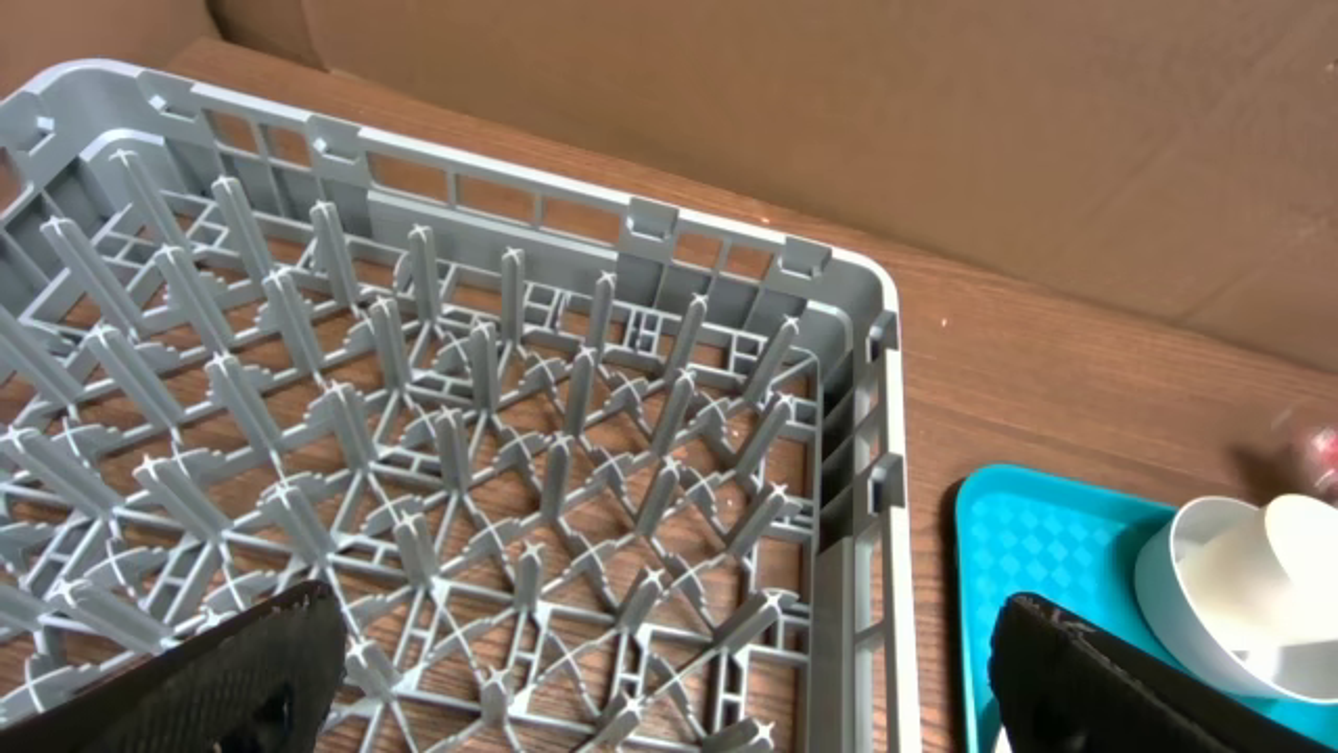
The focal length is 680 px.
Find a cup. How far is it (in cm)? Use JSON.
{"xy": [1261, 574], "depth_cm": 36.8}
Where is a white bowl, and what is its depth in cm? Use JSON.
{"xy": [1280, 672], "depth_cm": 39.6}
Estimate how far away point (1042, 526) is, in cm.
45.0
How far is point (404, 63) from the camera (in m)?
0.574
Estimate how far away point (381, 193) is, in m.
0.422
